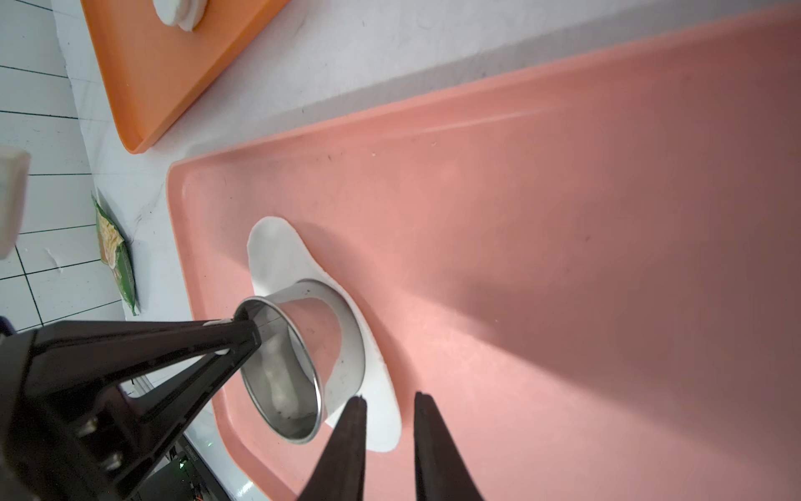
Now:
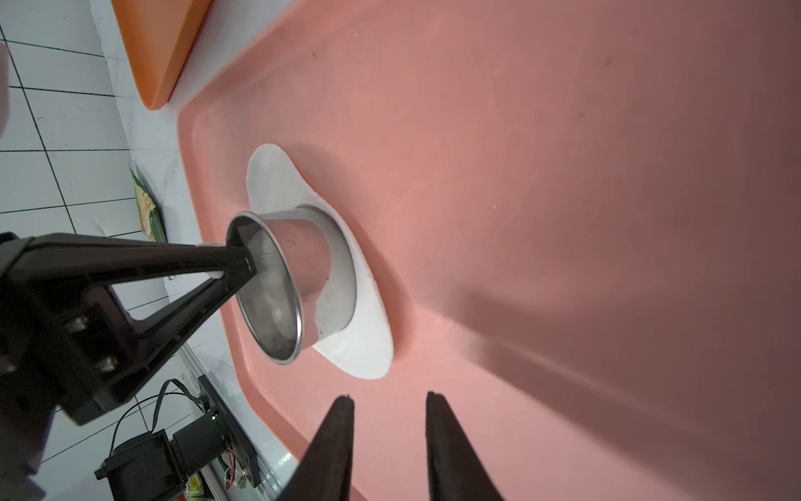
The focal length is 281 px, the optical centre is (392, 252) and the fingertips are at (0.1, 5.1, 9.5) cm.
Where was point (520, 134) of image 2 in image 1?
[519, 270]
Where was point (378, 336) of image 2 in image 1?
[388, 413]
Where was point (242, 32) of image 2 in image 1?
[251, 112]
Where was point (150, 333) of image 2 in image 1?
[152, 415]
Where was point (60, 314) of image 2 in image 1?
[73, 422]
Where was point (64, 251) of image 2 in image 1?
[75, 350]
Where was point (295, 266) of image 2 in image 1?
[315, 355]
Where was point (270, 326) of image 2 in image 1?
[273, 396]
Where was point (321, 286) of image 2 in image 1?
[332, 367]
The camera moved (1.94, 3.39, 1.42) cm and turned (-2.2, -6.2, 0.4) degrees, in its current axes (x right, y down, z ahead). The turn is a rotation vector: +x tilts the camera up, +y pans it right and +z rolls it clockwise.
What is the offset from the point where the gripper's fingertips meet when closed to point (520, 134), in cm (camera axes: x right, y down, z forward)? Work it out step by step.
Match in image 1: (519, 270)
Lens distortion: small
Corrected for the turn = (519, 270) rotated by (2.2, 6.2, -0.4) degrees = (557, 259)
Shift in y = 259 − 134 = 125 px
Pixels from centre = 259 − 252 = 7 px
Depth = (focal length × move down − pixels from centre × move ahead) ÷ shift = (281 × 3.39 − 7 × 1.42) ÷ 125 = (952.59 − 9.94) ÷ 125 = 942.65 ÷ 125 = 7.5 cm
Right of the camera ≈ 3.5 cm
Down from the camera ≈ -3.0 cm
Offset = (right, down, depth) − fingertips = (3.5, -3.0, 7.5) − (0.1, 5.1, 9.5) = (3.4, -8.1, -2.0) cm
Between the fingers? no
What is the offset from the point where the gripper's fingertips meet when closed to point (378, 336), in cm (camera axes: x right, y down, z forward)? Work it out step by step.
Match in image 1: (388, 413)
Lens distortion: small, but non-square pixels can throw off triangulation
Depth ≈ 13.4 cm
Right of the camera ≈ -0.7 cm
Down from the camera ≈ 3.7 cm
Offset = (right, down, depth) − fingertips = (-0.7, 3.7, 13.4) − (0.1, 5.1, 9.5) = (-0.8, -1.4, 3.9) cm
Between the fingers? no
